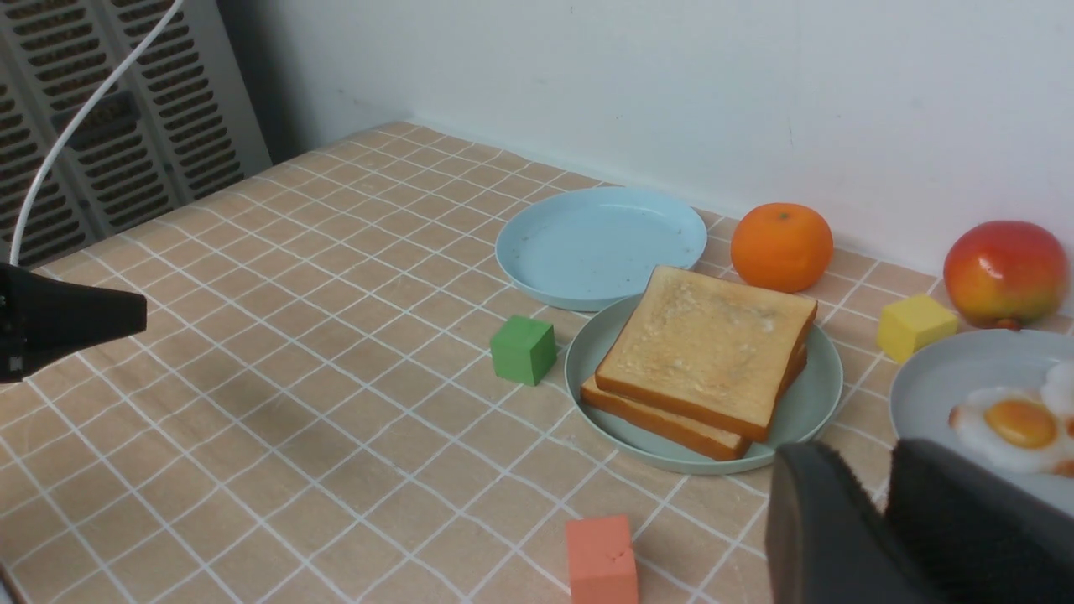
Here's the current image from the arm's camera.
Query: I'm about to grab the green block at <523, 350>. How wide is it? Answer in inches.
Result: Approximately 2.0 inches.
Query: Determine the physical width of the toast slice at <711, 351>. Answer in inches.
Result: I'd say 4.3 inches.
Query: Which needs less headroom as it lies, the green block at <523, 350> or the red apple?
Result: The green block is less tall.
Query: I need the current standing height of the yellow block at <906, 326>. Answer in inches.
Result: Its top is 1.4 inches up.
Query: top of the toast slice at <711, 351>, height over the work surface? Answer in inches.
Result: Its top is 2.1 inches up.
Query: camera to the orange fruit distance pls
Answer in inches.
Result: That's 22.9 inches.
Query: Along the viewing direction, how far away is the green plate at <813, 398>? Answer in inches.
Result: Close to 19.9 inches.
